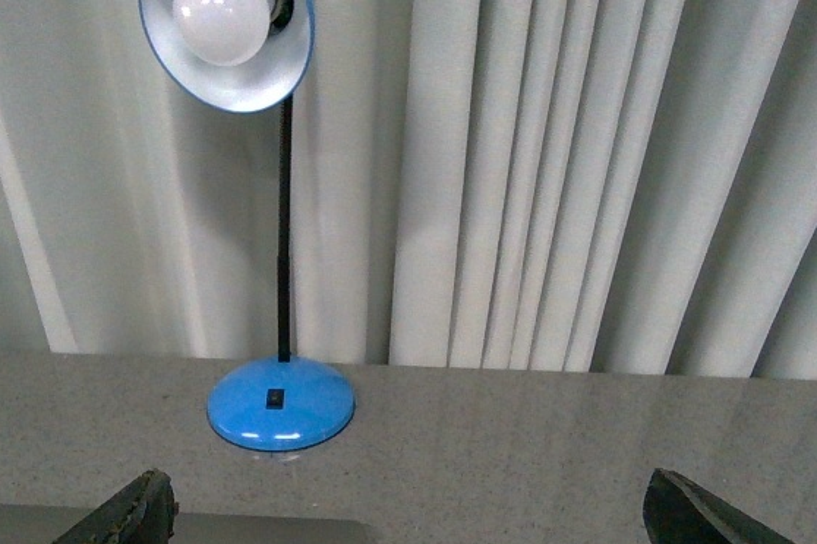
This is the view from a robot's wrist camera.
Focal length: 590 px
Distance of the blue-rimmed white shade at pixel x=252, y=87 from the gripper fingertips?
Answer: roughly 0.368 m
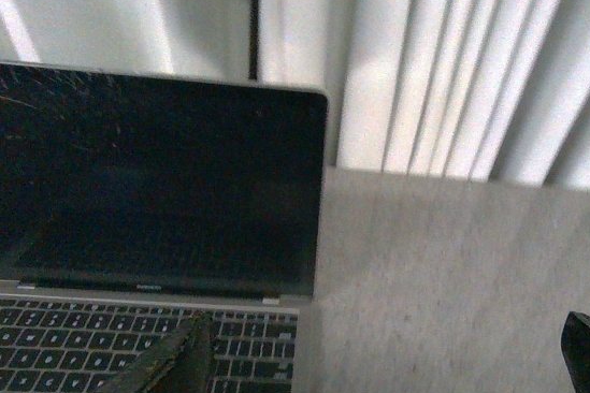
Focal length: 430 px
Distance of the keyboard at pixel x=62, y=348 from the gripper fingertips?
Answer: roughly 0.354 m
